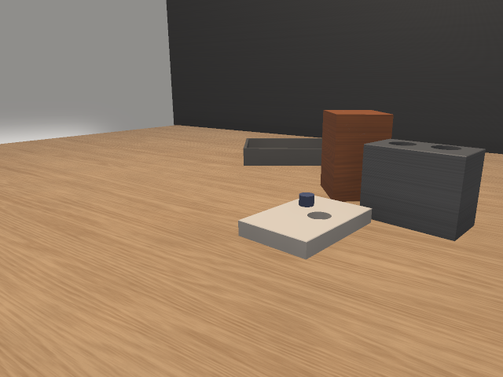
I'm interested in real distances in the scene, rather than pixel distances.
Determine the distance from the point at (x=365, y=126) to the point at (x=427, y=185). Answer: About 0.10 m.
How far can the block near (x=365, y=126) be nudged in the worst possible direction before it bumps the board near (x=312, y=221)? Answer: About 0.03 m.
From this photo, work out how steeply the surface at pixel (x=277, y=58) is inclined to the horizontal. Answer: About 90°.
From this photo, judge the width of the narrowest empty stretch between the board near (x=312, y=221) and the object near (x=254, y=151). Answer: About 0.20 m.
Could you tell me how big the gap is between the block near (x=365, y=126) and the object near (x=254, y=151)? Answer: About 0.11 m.
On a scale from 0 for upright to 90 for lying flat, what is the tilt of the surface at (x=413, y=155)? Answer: About 1°.
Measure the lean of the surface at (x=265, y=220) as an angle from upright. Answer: About 90°.
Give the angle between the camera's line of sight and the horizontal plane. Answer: About 15°.
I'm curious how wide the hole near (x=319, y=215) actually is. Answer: About 0.02 m.
